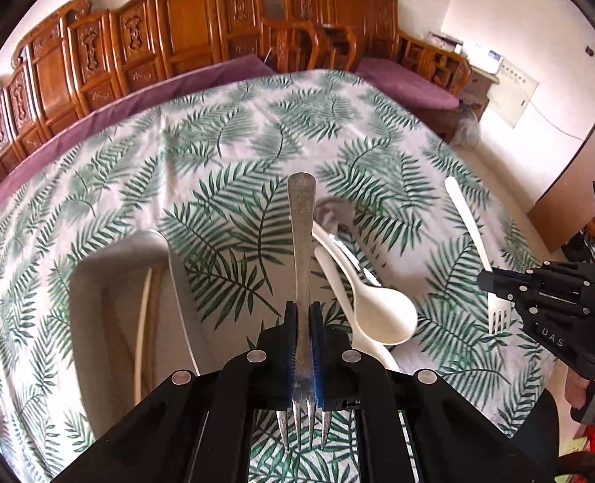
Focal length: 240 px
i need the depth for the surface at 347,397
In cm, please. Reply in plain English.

Its depth is about 6.4 centimeters.

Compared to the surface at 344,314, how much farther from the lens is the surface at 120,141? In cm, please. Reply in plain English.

Roughly 13.5 centimeters farther from the camera.

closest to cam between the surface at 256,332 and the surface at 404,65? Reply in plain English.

Looks like the surface at 256,332.

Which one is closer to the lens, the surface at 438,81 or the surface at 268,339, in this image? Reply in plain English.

The surface at 268,339 is closer to the camera.

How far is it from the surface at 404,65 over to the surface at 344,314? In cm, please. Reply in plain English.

I get 150.6 centimeters.

